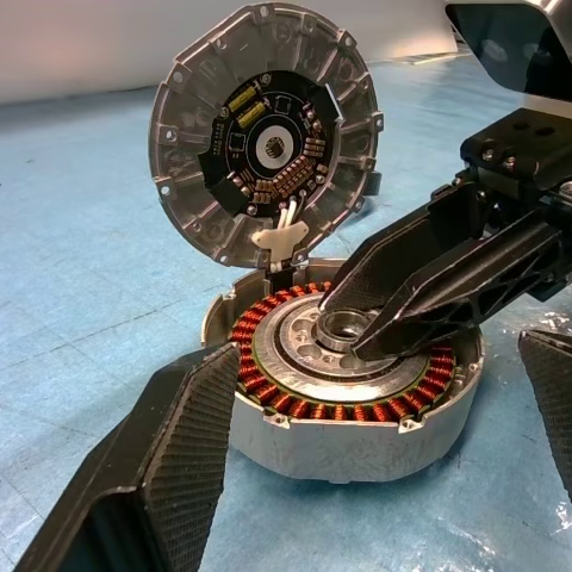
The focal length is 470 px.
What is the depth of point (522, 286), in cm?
15.1
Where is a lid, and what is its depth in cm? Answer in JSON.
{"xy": [267, 124], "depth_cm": 16.5}
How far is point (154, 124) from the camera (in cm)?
13.8
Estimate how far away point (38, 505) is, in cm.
13.6
